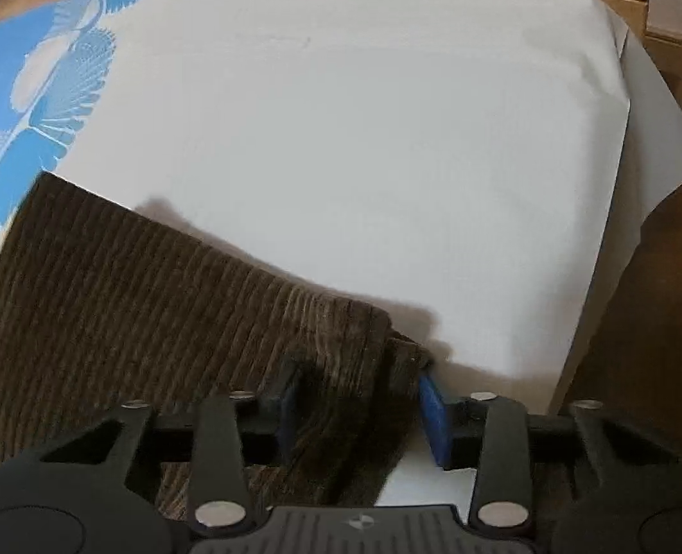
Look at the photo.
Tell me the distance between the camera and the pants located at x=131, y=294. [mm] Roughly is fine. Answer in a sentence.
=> The estimated depth of the pants located at x=131, y=294 from the camera is 179 mm.
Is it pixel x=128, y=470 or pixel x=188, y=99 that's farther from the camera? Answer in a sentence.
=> In this photo, of pixel x=128, y=470 and pixel x=188, y=99, the more distant one is pixel x=188, y=99.
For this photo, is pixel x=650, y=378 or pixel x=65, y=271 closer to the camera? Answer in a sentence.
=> The nearer to the camera, of pixel x=650, y=378 and pixel x=65, y=271, is pixel x=65, y=271.
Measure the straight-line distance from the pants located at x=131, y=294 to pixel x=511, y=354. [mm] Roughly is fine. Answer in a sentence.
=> The distance of the pants located at x=131, y=294 from pixel x=511, y=354 is about 144 mm.
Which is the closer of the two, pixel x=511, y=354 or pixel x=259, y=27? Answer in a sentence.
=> Of the two, pixel x=511, y=354 and pixel x=259, y=27, the one nearest the camera is pixel x=511, y=354.
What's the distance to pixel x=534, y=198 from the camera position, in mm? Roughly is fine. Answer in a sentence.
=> Relative to the camera, pixel x=534, y=198 sits at a depth of 173 mm.
